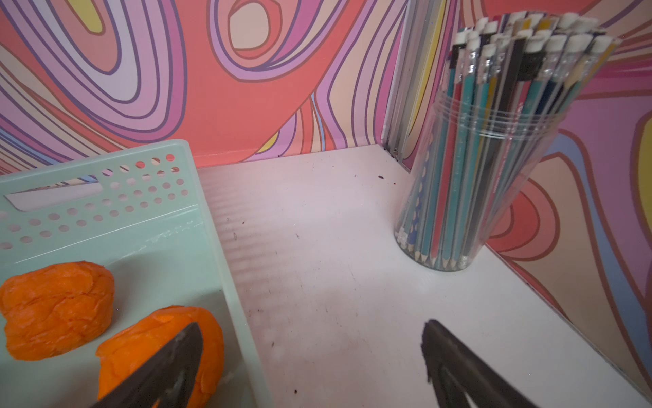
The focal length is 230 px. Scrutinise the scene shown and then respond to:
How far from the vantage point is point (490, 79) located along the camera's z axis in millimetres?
144

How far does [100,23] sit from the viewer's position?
0.950ft

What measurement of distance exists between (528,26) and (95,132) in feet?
1.669

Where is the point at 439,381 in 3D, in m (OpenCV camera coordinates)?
(0.046, 0.061, 0.084)

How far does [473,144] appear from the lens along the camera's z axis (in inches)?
6.34

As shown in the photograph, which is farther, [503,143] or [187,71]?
[187,71]

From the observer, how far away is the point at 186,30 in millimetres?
313

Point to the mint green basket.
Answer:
(229, 268)

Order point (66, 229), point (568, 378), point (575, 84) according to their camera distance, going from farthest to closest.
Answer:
point (66, 229) → point (568, 378) → point (575, 84)

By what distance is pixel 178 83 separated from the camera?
1.127 ft

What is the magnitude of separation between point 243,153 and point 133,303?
0.917 feet

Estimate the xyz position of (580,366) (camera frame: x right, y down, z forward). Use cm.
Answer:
(20.2, 11.5, 17.3)

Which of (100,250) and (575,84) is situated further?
(100,250)

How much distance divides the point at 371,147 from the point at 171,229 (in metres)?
0.351

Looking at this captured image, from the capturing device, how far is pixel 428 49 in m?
0.373

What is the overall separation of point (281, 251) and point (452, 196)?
169 mm

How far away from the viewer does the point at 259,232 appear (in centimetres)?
26.6

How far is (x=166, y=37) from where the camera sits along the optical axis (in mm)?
312
